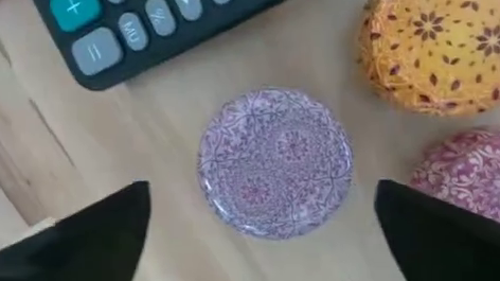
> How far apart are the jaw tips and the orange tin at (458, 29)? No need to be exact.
4 inches.
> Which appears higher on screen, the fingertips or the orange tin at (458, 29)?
The orange tin at (458, 29).
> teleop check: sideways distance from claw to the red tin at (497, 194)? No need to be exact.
Right 3 inches.
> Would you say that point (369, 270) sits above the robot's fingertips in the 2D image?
No.
